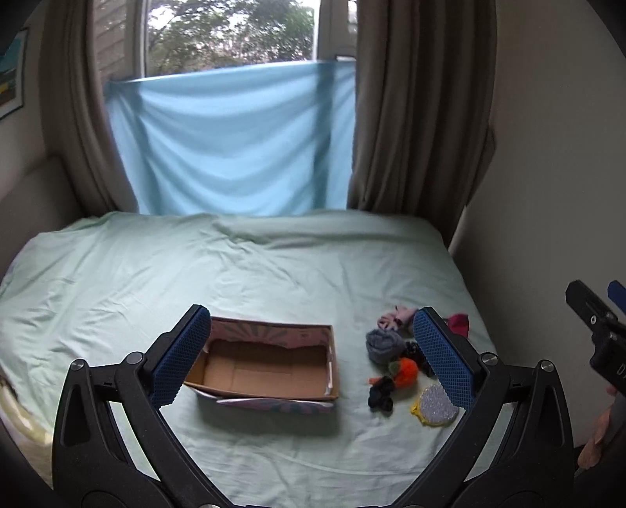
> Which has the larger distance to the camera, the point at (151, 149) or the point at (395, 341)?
point at (151, 149)
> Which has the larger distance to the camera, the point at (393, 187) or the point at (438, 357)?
point at (393, 187)
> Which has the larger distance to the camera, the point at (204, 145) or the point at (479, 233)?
point at (204, 145)
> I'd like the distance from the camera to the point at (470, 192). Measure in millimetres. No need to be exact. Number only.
862
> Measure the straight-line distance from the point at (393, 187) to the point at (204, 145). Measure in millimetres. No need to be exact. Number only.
867
